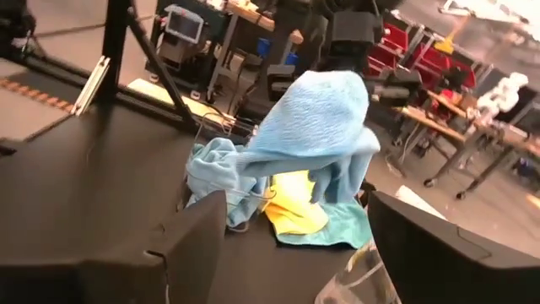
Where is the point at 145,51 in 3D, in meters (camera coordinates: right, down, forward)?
(-0.295, -0.239, 0.643)

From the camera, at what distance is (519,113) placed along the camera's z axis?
10.912 feet

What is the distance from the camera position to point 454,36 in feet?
11.449

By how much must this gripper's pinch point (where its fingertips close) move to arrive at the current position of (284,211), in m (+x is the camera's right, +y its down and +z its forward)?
(0.020, 0.106, 0.475)

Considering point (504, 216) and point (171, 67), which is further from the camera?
point (504, 216)

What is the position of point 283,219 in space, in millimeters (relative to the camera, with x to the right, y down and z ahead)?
(27, 139, 578)

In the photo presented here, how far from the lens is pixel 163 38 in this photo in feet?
8.565

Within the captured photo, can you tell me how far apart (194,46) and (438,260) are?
2948mm

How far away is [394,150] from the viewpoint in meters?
4.112

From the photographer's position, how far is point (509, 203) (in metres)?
4.347

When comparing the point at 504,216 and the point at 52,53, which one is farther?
the point at 504,216

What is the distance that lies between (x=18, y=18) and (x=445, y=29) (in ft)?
13.932

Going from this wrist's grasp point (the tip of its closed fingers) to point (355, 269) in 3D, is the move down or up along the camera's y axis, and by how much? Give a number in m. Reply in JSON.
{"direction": "down", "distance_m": 0.152}

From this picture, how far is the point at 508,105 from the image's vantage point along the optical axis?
3.087 metres

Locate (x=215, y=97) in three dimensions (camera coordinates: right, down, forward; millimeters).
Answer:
(-605, -613, 3032)

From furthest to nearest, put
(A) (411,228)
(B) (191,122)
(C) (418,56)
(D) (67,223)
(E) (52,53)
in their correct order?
(C) (418,56), (E) (52,53), (B) (191,122), (D) (67,223), (A) (411,228)

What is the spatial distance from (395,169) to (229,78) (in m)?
2.469

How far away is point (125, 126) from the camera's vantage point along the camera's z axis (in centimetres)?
64.8

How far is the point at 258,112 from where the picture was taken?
732mm

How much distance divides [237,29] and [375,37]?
269.9 centimetres

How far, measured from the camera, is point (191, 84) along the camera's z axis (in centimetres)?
288.8

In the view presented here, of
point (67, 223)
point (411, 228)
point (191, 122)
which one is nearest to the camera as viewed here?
point (411, 228)

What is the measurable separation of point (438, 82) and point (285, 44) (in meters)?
3.844

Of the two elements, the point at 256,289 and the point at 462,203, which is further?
the point at 462,203

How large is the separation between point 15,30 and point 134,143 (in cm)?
38.8

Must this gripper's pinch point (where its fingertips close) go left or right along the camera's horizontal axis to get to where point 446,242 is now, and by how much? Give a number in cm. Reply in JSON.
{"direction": "right", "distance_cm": 3.2}

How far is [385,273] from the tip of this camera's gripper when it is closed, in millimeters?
341
